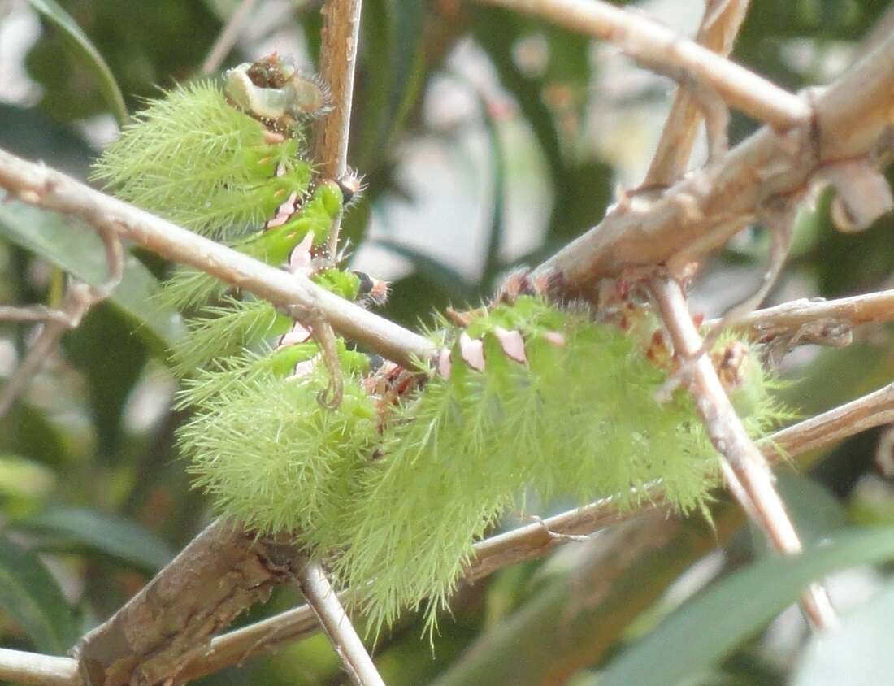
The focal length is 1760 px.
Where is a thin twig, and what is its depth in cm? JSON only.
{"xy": [735, 445], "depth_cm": 14.5}
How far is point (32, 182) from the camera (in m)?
0.148
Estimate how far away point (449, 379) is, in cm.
17.5
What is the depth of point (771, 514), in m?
0.143
